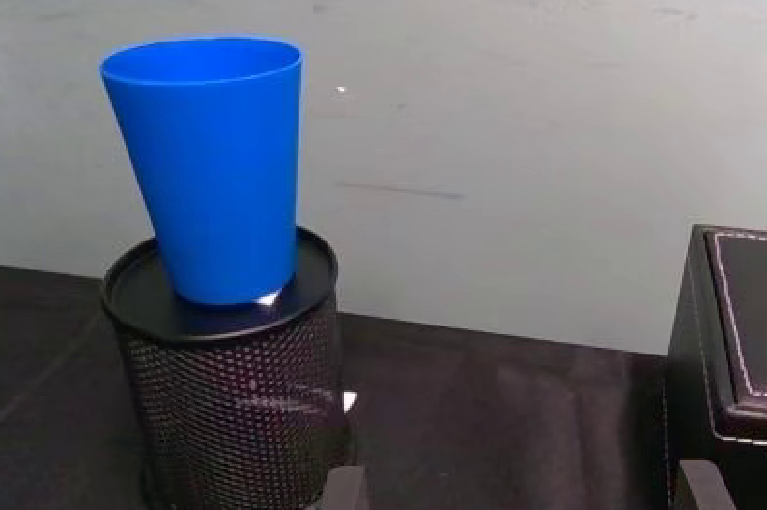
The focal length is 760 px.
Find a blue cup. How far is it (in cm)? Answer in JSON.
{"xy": [207, 107], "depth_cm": 22.3}
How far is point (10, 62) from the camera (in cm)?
72.7
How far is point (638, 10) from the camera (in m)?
0.58
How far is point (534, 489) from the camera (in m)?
0.32
